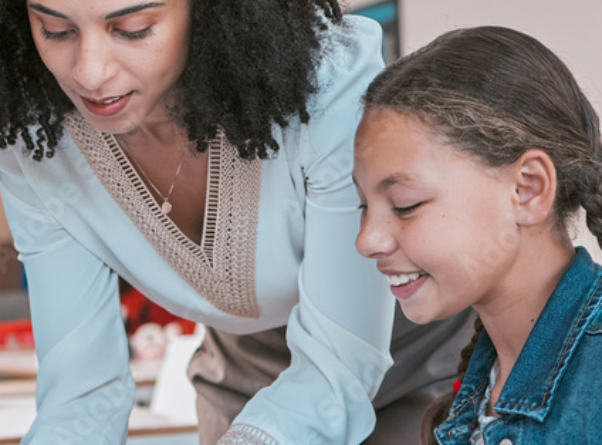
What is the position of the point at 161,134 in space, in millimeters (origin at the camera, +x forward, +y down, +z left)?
(1484, -109, 173)

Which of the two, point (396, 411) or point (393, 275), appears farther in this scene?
point (396, 411)

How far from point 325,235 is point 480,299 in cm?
21

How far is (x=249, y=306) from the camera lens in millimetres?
1492

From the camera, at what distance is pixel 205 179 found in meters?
1.47

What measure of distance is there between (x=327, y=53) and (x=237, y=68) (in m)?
0.13

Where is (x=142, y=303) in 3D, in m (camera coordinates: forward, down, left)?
(4.88, 0.33, 0.64)

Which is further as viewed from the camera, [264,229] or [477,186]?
[264,229]

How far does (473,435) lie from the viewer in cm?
124

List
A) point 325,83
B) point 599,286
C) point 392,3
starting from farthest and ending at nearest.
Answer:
point 392,3
point 325,83
point 599,286

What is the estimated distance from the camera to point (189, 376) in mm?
1777

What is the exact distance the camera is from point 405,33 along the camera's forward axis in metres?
5.74

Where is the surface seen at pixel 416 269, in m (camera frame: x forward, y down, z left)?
(1.22, 0.05, -0.11)

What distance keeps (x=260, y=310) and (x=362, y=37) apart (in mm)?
355

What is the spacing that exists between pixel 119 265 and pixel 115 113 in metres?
0.28

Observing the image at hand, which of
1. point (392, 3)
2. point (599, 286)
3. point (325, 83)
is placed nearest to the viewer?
point (599, 286)

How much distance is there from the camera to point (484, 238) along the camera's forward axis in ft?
3.96

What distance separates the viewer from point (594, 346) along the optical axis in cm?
113

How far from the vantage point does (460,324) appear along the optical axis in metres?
1.57

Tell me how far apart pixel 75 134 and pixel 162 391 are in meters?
1.84

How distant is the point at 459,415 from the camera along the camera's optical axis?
4.15 ft

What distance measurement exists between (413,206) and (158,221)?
38 cm

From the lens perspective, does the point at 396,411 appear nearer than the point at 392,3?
Yes
